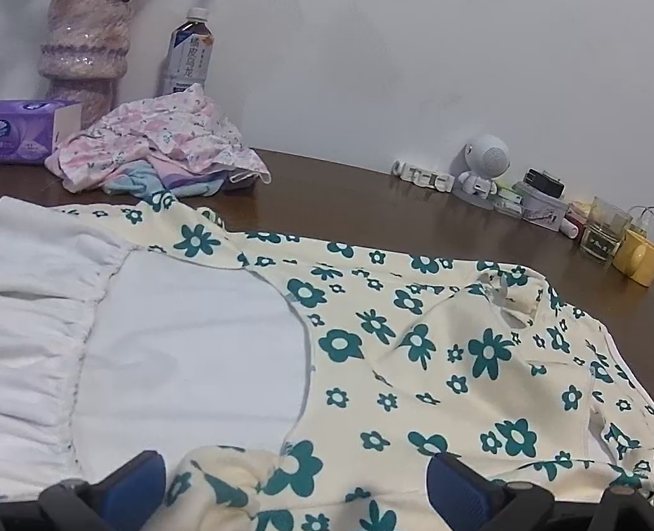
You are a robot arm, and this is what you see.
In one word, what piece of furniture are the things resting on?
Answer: Table
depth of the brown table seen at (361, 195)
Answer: 25.4 inches
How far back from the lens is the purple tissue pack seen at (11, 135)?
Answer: 17.2 inches
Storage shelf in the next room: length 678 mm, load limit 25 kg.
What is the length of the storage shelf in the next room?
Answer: 678 mm
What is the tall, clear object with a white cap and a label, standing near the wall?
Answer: A plastic bottle
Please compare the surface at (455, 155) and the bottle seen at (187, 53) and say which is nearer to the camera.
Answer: The bottle seen at (187, 53)
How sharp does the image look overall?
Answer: Slightly soft and grainy
